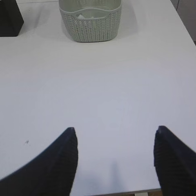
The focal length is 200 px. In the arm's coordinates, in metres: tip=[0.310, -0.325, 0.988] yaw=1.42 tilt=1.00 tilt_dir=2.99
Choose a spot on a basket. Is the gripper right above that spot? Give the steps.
Basket: pixel (90, 18)
Where the gripper would land: (111, 186)
Gap right in the picture ≈ -0.046 m
Gap up in the picture ≈ 0.347 m
Picture right, in the arm's axes = (cos(yaw), sin(yaw)) = (cos(1.42), sin(1.42)) = (0.150, 0.989)
Picture up, in the arm's axes = (-sin(yaw), cos(yaw)) = (-0.989, 0.150)
Move = gap right × picture right + gap up × picture up = -0.046 × (0.150, 0.989) + 0.347 × (-0.989, 0.150) = (-0.350, 0.007) m
Goal = tip + move = (0.310, -0.325) + (-0.350, 0.007) = (-0.040, -0.318) m
Distance to move = √((-0.350)² + 0.007²) = 0.350 m
Lined up (within 0.02 m)? 0.350 ≥ 0.02, so no
